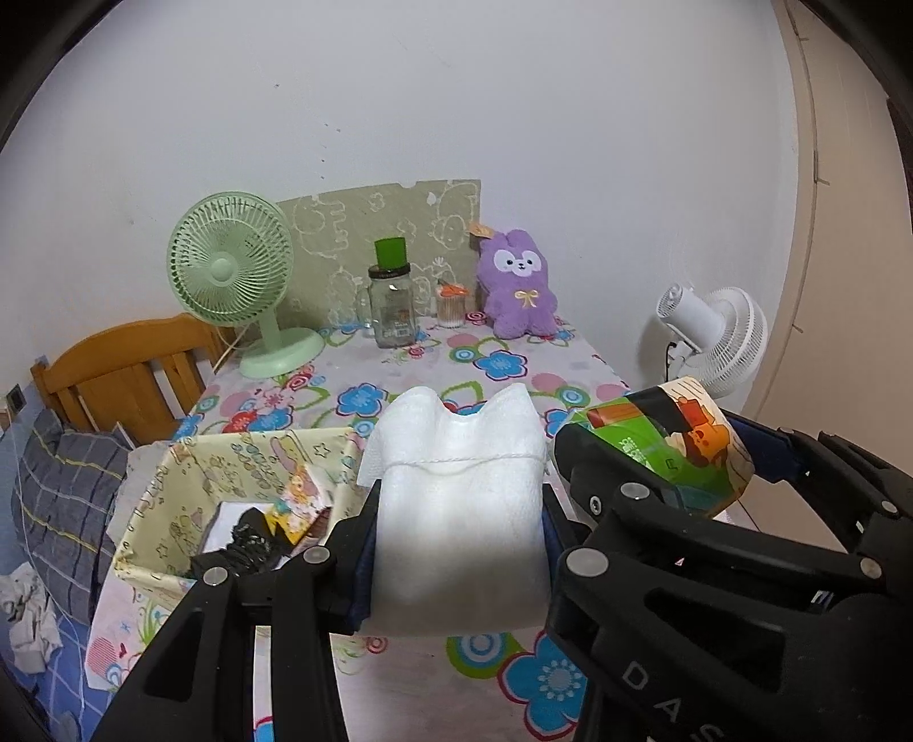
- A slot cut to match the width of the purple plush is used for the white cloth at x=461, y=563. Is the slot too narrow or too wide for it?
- too wide
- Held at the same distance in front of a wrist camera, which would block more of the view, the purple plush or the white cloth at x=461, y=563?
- the purple plush
